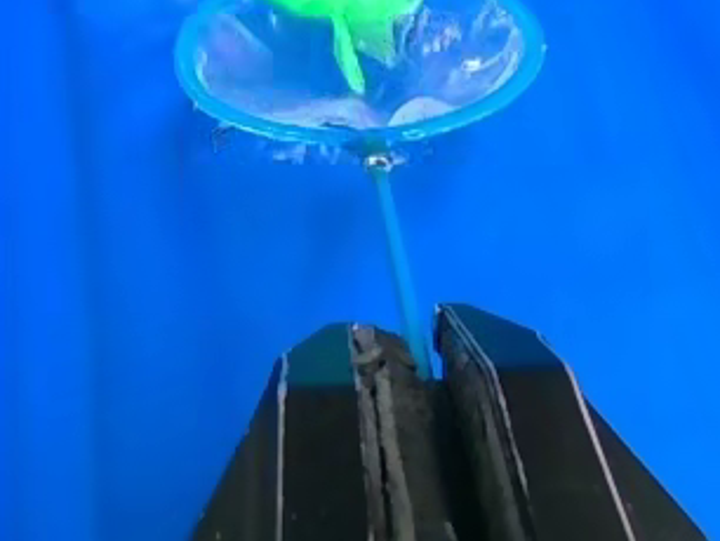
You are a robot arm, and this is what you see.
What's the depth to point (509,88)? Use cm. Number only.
18.5
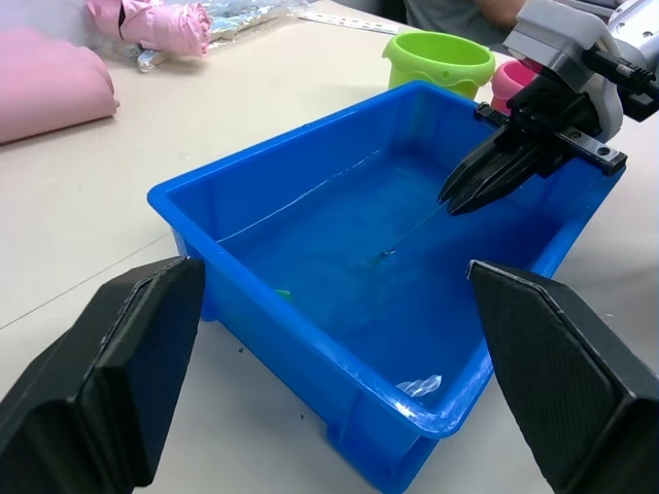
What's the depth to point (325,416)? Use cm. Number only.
20.2
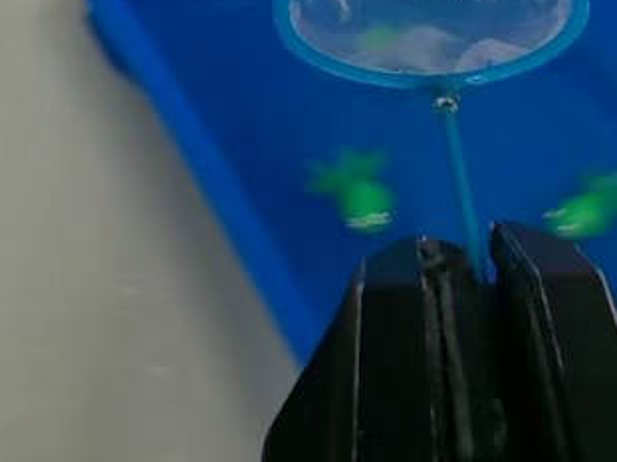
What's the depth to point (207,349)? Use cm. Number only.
27.7
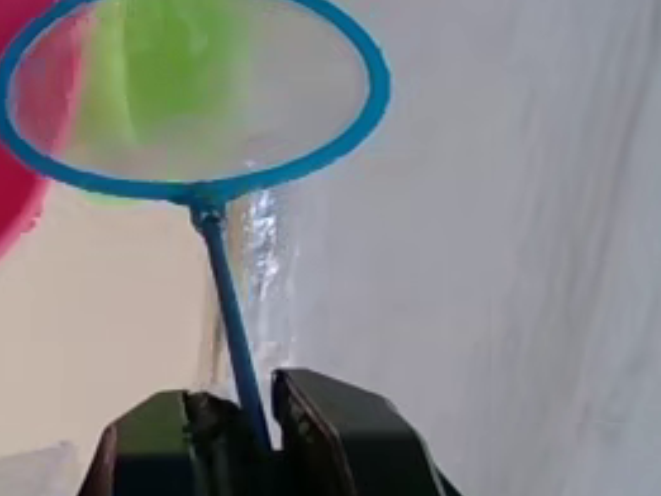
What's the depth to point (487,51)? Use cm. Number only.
69.4
